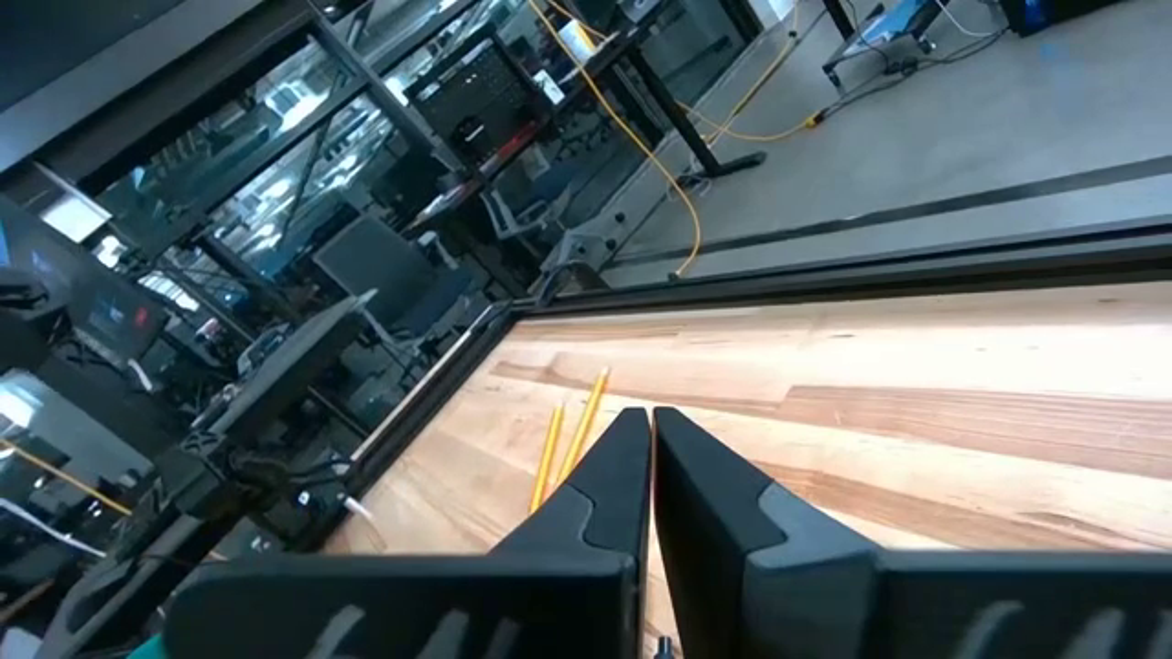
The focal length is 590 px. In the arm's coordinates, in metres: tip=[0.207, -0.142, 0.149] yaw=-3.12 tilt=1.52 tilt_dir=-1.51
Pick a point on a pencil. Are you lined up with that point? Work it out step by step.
Pencil: at (559, 410)
Going straight down, the gripper lands: below the image
Gap right in the image ≈ -0.169 m
Gap up in the image ≈ 0.357 m
Image right, in the arm's axes = (cos(yaw), sin(yaw)) = (cos(-3.12), sin(-3.12)) = (-1.000, -0.022)
Image up, in the arm's axes = (-sin(yaw), cos(yaw)) = (0.022, -1.000)
Move = gap right × image right + gap up × image up = -0.169 × (-1.000, -0.022) + 0.357 × (0.022, -1.000) = (0.177, -0.353) m
Goal = tip + move = (0.207, -0.142) + (0.177, -0.353) = (0.384, -0.495) m
Length of the move = √(0.177² + (-0.353)²) = 0.395 m
Lined up (within 0.02 m)? 0.395 ≥ 0.02, so no
